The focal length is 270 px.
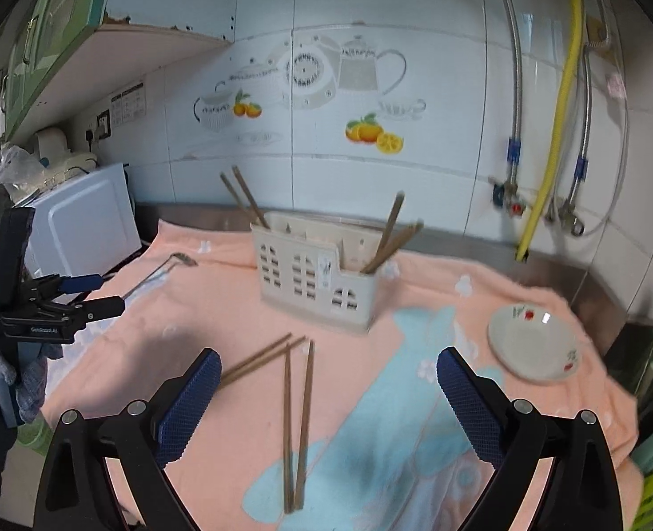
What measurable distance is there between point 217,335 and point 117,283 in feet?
1.000

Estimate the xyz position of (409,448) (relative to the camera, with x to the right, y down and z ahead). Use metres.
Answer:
(0.092, 0.199, 0.242)

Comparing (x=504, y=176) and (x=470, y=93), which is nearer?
(x=470, y=93)

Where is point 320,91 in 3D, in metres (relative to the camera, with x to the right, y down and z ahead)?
(-0.011, -0.298, 0.402)

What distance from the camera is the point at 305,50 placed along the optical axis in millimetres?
365

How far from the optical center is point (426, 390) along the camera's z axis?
0.311 m

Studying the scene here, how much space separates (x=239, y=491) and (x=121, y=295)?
0.444 metres

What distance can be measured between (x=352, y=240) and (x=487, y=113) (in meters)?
0.314

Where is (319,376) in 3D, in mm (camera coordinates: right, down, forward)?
(-9, 143, 336)

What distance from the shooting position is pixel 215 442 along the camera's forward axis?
242 millimetres

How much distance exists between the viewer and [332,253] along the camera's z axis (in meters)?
0.343

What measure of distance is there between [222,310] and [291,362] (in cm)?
16.5

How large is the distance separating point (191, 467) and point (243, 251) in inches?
16.50

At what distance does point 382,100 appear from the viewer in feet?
1.258

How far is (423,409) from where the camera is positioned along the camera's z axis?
286 mm

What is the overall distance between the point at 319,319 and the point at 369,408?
16.1cm

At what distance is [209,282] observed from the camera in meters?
0.503

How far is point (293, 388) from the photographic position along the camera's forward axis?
0.317 meters

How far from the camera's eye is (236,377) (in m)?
0.325

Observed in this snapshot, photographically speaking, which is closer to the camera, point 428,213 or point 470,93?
point 470,93

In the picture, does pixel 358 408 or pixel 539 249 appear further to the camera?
pixel 539 249

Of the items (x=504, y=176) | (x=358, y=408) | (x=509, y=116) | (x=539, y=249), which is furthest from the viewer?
(x=539, y=249)

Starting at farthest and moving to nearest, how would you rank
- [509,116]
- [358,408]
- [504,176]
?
[504,176] > [509,116] > [358,408]
